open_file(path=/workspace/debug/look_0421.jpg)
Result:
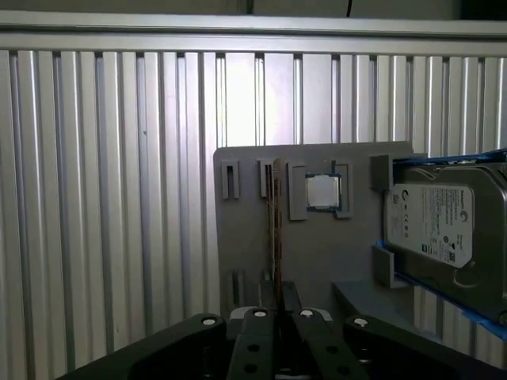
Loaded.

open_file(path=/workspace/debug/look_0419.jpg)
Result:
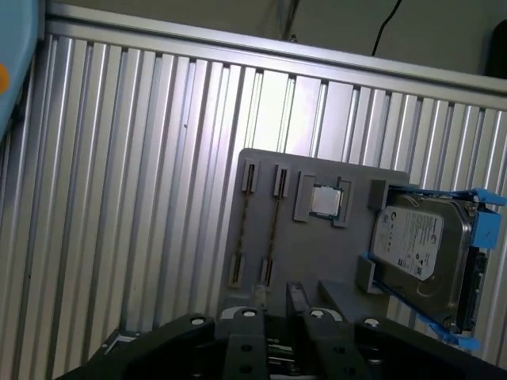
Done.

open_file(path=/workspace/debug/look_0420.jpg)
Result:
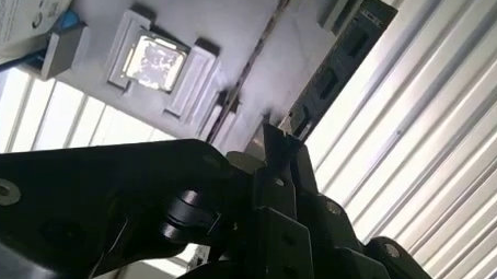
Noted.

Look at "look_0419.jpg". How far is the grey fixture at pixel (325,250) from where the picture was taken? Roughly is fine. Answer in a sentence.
The camera's distance to the grey fixture at pixel (325,250) comes out to 373 mm.
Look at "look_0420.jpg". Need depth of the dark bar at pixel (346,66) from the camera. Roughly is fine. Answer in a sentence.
The estimated depth of the dark bar at pixel (346,66) from the camera is 137 mm.
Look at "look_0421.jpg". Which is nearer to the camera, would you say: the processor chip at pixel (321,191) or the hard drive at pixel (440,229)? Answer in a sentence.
Of the processor chip at pixel (321,191) and the hard drive at pixel (440,229), the lower depth value goes to the hard drive.
